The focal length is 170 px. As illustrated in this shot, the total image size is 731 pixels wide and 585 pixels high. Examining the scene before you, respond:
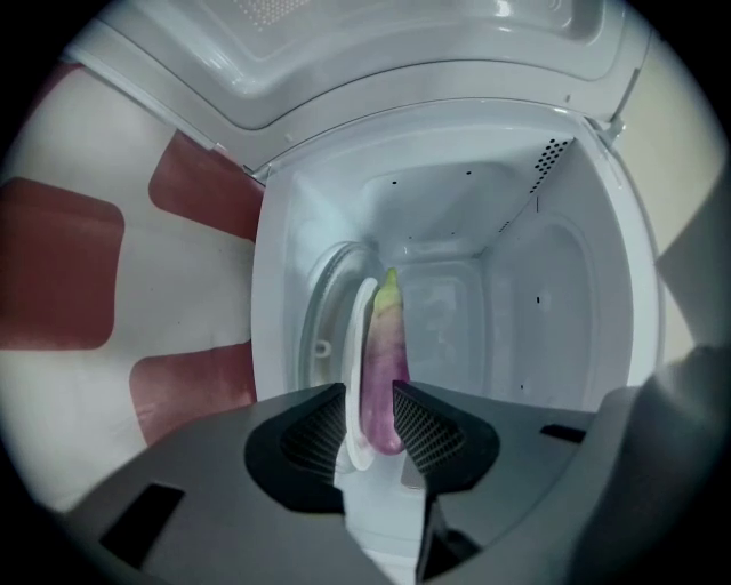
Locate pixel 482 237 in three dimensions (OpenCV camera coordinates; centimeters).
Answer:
(16.2, -8.0, 21.0)

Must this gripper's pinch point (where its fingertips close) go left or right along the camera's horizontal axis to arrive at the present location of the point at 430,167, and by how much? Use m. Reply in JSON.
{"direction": "right", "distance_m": 0.033}

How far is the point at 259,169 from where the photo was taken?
0.094 metres

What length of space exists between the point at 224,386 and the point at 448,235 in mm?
300

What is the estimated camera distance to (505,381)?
0.195 metres

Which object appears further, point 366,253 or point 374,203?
point 366,253

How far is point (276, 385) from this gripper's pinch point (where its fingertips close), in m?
0.065

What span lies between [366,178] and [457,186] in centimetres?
8.7

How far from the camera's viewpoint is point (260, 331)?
0.299 ft

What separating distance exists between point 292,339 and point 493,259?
0.277 metres

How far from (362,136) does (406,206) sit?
0.106 m

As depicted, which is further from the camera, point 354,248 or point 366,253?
point 366,253

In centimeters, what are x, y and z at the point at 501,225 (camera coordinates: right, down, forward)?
(15.9, -8.1, 16.6)

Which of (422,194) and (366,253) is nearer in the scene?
(422,194)

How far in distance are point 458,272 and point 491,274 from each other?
62 millimetres

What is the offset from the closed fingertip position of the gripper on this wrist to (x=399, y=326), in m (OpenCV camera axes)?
(0.016, -0.029, 0.015)

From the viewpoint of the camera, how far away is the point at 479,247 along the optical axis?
0.787ft

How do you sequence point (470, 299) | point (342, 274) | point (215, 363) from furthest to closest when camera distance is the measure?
point (470, 299)
point (342, 274)
point (215, 363)

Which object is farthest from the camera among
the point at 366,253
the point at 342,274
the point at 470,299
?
the point at 470,299

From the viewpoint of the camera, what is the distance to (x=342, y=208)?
0.476ft

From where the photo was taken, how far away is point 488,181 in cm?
11.0

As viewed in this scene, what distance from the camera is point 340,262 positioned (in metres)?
0.134

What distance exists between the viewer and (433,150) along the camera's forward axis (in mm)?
80

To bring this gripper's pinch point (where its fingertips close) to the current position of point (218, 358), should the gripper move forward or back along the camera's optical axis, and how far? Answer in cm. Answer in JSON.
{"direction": "back", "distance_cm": 2.3}

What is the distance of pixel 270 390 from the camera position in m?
0.088

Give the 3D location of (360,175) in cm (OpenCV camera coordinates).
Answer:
(-0.5, -8.1, 10.5)

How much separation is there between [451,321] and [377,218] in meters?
0.222
